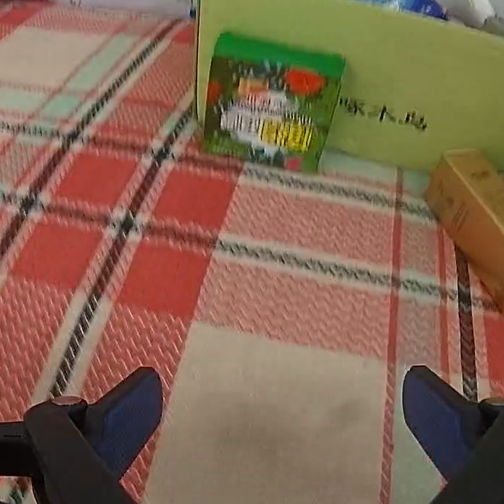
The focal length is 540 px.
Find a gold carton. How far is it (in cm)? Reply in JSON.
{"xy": [497, 227], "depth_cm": 22.6}
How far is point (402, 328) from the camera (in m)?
0.217
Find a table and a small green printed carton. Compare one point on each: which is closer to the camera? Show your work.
Table: at (289, 319), depth ≈ 21.5 cm
Small green printed carton: at (270, 101), depth ≈ 24.5 cm
Comparison: 21.5 < 24.5
Closer to the camera: table
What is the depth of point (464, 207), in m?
0.245
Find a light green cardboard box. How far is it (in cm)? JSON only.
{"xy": [472, 78], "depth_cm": 23.8}
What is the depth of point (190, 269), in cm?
22.4
